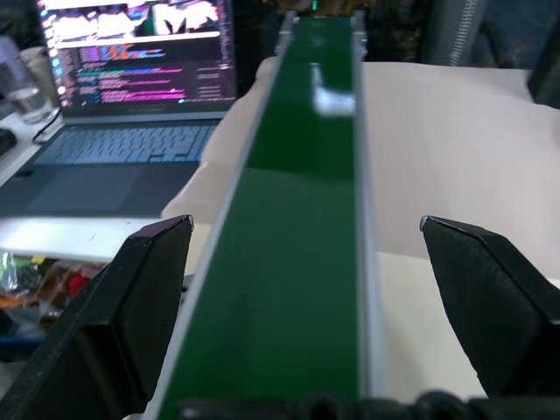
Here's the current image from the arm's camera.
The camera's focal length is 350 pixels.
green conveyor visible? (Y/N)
Y
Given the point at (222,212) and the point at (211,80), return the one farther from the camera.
the point at (211,80)
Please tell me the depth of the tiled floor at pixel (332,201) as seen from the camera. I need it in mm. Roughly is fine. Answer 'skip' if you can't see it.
skip
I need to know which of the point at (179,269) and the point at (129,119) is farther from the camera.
the point at (129,119)
